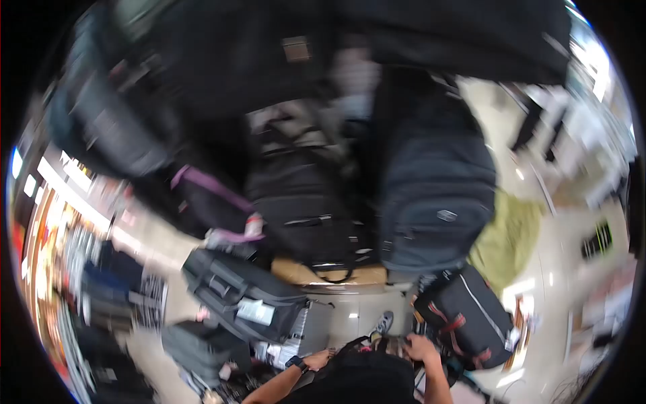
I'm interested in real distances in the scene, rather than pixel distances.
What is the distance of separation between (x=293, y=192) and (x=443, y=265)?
563mm

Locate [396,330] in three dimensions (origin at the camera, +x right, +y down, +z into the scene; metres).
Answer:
(0.473, 0.863, 1.189)

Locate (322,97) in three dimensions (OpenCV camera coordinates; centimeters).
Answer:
(-1.5, -28.9, 49.7)

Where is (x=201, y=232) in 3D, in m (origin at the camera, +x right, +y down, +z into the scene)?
(-0.554, 0.118, 0.781)

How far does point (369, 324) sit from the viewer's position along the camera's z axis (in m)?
1.36

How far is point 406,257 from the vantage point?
0.61 meters

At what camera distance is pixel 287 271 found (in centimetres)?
108.5

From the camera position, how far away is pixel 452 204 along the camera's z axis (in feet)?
1.16

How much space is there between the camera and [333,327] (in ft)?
4.27

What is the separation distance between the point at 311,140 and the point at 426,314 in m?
0.79

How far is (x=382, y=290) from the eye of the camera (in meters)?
1.34

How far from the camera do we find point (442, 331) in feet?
1.97

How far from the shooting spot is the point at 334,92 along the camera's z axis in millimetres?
498

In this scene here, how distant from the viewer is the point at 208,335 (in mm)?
679
